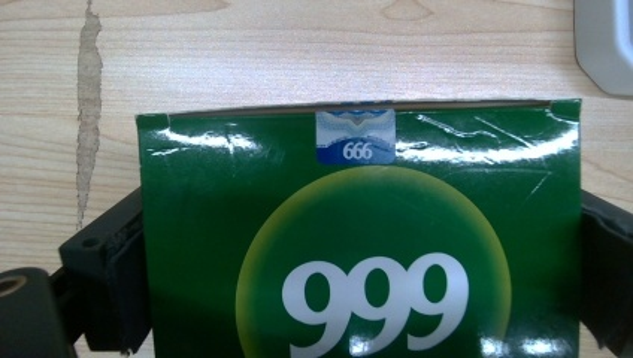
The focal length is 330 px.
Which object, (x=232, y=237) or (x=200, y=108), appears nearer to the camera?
(x=232, y=237)

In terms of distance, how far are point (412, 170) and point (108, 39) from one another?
0.430ft

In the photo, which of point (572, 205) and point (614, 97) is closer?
point (572, 205)

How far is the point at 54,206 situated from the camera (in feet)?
0.426

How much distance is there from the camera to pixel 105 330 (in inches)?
2.55

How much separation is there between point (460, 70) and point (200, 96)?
4.31 inches

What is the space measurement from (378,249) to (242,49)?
0.337ft

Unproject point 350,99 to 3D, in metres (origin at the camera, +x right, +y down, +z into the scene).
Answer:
(0.014, -0.033, 0.135)

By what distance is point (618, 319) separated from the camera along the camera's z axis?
0.065 metres

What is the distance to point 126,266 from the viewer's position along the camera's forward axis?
0.065m

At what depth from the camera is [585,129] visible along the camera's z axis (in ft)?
0.472

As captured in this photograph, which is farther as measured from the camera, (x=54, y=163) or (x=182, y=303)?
(x=54, y=163)

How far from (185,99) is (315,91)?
5.3 cm

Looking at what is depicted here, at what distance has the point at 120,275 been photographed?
6.3 cm

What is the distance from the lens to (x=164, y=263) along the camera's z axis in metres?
0.066

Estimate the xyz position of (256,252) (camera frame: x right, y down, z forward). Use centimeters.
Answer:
(-1.2, 1.5, 6.5)

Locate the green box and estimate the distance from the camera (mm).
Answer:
[359, 246], 65 mm

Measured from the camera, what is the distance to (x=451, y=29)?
13.7 centimetres
